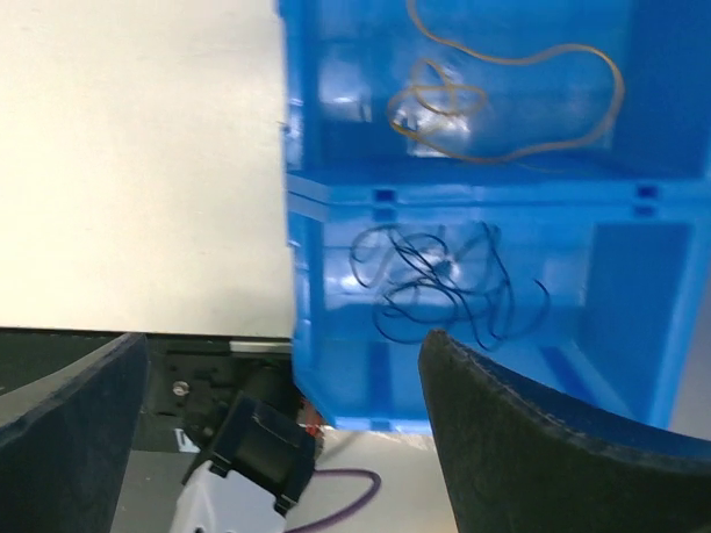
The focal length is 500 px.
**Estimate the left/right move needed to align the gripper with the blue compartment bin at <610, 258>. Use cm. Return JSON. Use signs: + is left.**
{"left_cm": -22.6}

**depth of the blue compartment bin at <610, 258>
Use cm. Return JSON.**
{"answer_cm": 34.7}

